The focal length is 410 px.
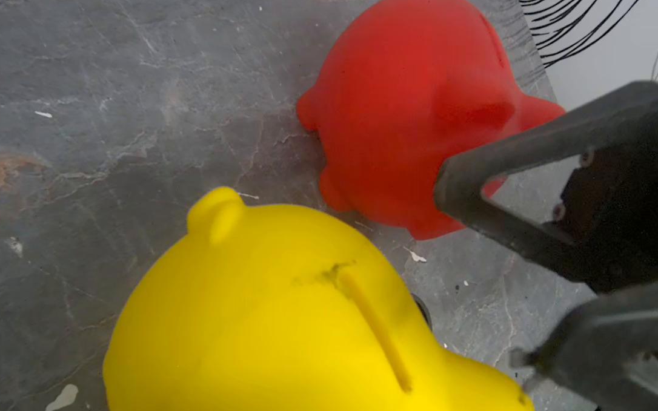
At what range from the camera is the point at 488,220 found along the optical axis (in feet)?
0.464

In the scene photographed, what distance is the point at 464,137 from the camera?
0.185 m

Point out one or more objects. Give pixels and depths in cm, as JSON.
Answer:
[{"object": "red piggy bank", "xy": [411, 97], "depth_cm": 19.0}]

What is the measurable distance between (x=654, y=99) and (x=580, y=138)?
0.025m

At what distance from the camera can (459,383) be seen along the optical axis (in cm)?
11.2

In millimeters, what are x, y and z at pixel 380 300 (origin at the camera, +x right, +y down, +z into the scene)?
(13, 24, 107)

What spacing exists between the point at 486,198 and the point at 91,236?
149mm

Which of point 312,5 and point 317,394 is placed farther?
point 312,5

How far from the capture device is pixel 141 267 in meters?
0.166

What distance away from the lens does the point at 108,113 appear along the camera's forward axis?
0.181m

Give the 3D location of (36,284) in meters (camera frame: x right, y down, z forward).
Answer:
(-0.107, 0.027, 0.140)

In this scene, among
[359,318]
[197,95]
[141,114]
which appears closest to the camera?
[359,318]

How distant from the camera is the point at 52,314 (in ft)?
0.460

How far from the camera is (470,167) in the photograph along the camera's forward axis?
0.131 meters

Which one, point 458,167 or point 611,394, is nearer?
point 611,394

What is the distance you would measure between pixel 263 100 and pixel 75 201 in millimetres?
118

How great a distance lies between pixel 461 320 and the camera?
0.294 m
